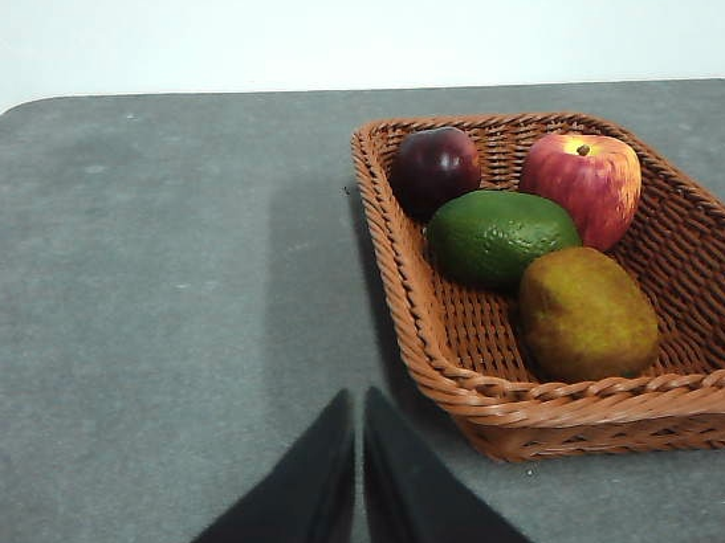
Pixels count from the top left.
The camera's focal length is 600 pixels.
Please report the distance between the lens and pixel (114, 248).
15.8 in

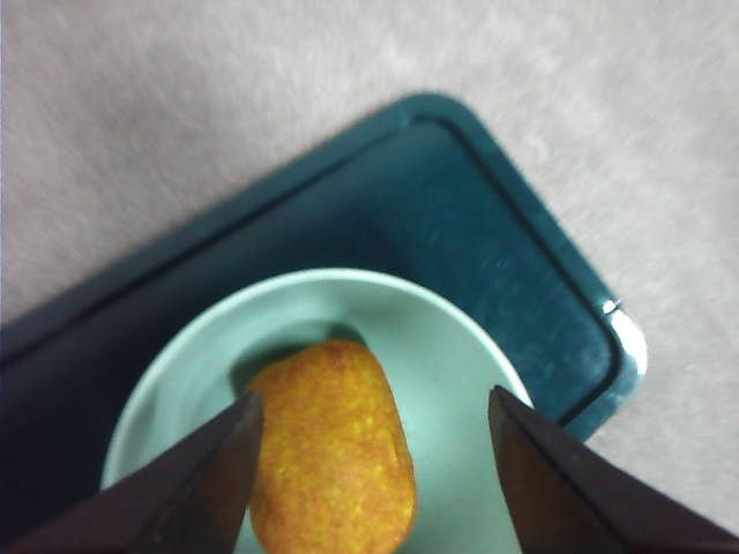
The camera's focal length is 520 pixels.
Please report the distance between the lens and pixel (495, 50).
10.3 in

